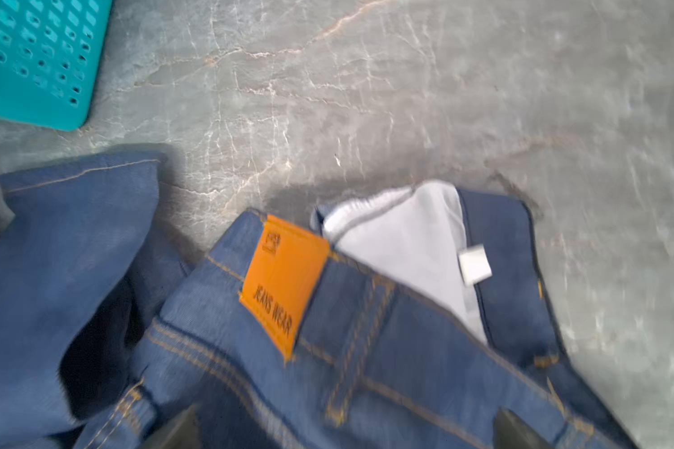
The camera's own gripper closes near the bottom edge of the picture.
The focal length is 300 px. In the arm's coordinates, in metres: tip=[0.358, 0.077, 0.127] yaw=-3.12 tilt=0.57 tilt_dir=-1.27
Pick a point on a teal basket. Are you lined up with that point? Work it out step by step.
Teal basket: at (2, 54)
Where the gripper would land: (366, 350)
Offset right in the picture ≈ -0.218 m
Offset up in the picture ≈ 0.174 m
Picture right, in the arm's axes = (cos(yaw), sin(yaw)) = (cos(-3.12), sin(-3.12)) = (-1.000, -0.022)
Picture up, in the arm's axes = (-sin(yaw), cos(yaw)) = (0.022, -1.000)
Move = offset right · picture right + offset up · picture up = -0.218 · (-1.000, -0.022) + 0.174 · (0.022, -1.000) = (0.222, -0.169) m
New position = tip + move = (0.358, 0.077) + (0.222, -0.169) = (0.580, -0.092) m
Distance to move = √(0.222² + (-0.169)²) = 0.279 m
Lined up (within 0.02 m)? 0.279 ≥ 0.02, so no
